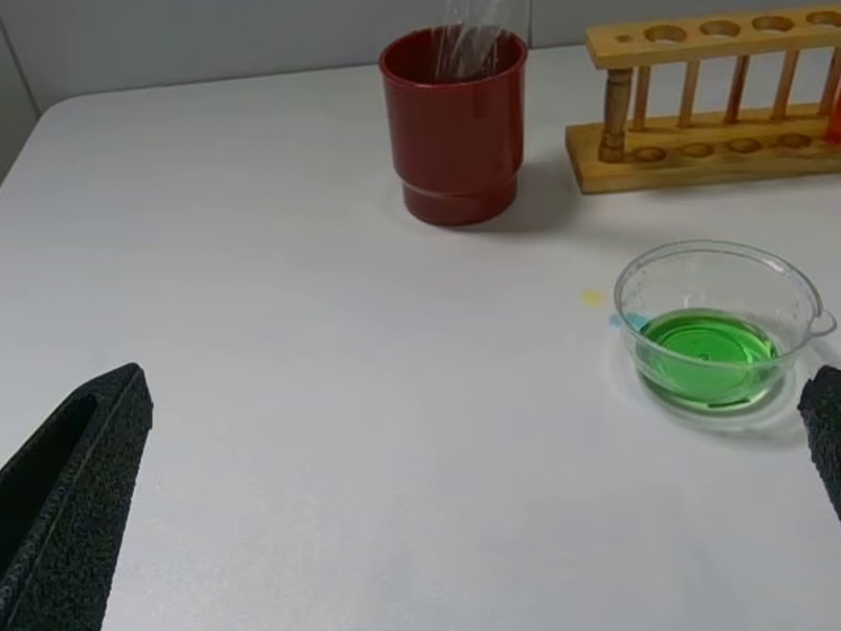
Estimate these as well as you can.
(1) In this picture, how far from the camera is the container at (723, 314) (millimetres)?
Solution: Approx. 418 mm
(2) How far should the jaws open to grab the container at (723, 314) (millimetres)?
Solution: Approx. 88 mm
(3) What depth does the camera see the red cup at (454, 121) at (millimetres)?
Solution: Approx. 452 mm
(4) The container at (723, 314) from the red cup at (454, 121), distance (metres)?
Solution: Approx. 0.173 m
